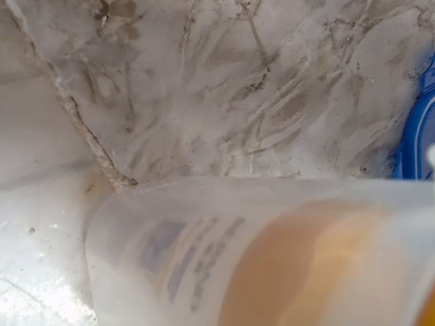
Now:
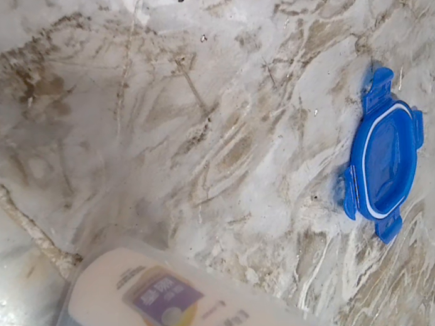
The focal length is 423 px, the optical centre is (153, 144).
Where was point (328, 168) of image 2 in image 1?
[379, 141]
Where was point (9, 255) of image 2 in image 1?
[72, 167]
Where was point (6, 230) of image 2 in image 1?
[71, 142]
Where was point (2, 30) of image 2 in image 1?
out of view
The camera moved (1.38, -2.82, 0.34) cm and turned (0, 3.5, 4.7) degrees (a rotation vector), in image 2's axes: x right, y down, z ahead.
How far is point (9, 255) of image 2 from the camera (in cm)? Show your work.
Match in image 1: (72, 167)
Lens distortion: small, but non-square pixels can throw off triangulation
Depth ≈ 16.2 cm
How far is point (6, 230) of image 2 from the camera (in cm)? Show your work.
Match in image 1: (71, 142)
Lens distortion: small, but non-square pixels can throw off triangulation
Depth ≈ 16.0 cm
